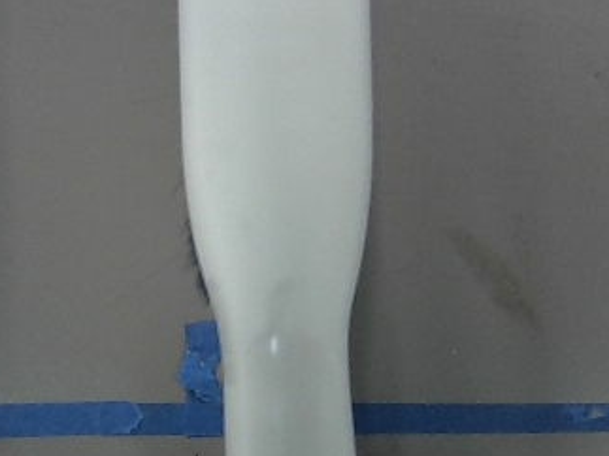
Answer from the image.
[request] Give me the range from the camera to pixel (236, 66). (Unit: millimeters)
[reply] Pixel (236, 66) is at a depth of 172 millimeters.
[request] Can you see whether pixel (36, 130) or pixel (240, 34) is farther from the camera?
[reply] From the camera's viewpoint, the farther of pixel (36, 130) and pixel (240, 34) is pixel (36, 130).
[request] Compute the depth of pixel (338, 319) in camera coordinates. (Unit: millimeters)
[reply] The range from the camera to pixel (338, 319) is 168 millimeters.
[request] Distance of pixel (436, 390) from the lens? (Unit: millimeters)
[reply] The range from the camera to pixel (436, 390) is 295 millimeters.
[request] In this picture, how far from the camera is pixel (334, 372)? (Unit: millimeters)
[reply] The camera is separated from pixel (334, 372) by 163 millimeters.
